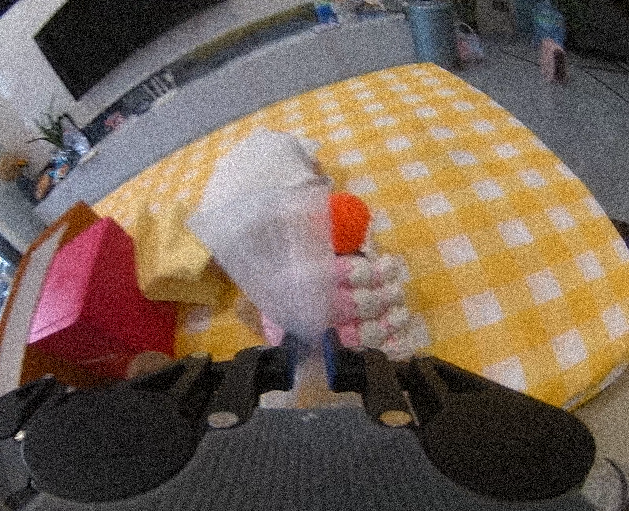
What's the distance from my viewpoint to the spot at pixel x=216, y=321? ~25.8cm
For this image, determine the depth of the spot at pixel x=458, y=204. ~24.3cm
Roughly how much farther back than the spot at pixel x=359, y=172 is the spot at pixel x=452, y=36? ~68.6cm
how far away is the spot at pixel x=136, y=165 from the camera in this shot ~155.7cm
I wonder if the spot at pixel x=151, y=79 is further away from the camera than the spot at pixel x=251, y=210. yes
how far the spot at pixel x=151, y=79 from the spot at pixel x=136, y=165 ~56.8cm
